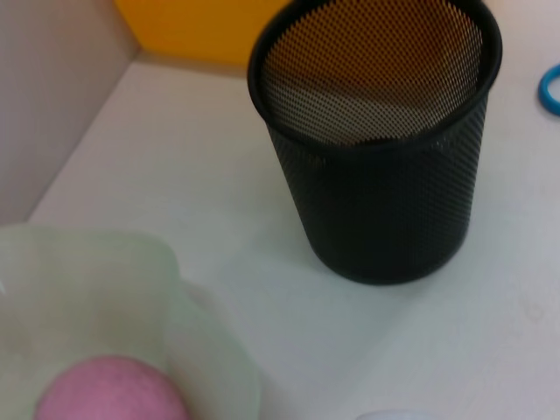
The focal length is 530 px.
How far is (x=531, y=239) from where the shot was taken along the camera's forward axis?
0.24 meters

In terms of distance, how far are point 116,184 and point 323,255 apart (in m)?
0.14

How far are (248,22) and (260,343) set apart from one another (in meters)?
0.17

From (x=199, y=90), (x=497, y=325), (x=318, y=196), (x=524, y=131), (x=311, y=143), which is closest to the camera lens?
(x=311, y=143)

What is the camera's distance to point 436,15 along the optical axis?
198 mm

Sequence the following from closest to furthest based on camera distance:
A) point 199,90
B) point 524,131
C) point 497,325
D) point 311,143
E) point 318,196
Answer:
point 311,143
point 318,196
point 497,325
point 524,131
point 199,90

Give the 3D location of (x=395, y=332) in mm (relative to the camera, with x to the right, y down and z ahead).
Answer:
(53, 53, 234)

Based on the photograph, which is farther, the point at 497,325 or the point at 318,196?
the point at 497,325

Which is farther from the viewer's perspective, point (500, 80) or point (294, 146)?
point (500, 80)

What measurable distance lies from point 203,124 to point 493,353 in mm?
203

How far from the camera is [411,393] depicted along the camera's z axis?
220 mm

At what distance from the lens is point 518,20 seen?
0.31m

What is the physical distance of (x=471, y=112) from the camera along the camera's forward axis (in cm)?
16.1

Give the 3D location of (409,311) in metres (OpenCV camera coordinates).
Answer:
(0.060, 0.044, 0.238)

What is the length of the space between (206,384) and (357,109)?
0.452 feet

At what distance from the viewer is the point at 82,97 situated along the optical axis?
33.8 cm

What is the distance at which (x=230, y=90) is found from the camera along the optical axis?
1.100ft

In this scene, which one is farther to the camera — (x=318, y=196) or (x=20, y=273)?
(x=20, y=273)

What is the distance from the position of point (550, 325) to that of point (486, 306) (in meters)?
0.03

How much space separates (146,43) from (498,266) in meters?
0.26

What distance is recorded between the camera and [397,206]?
192 mm

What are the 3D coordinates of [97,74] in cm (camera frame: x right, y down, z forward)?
(-11.3, -8.8, 34.5)

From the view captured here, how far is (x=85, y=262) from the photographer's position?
23.5 cm
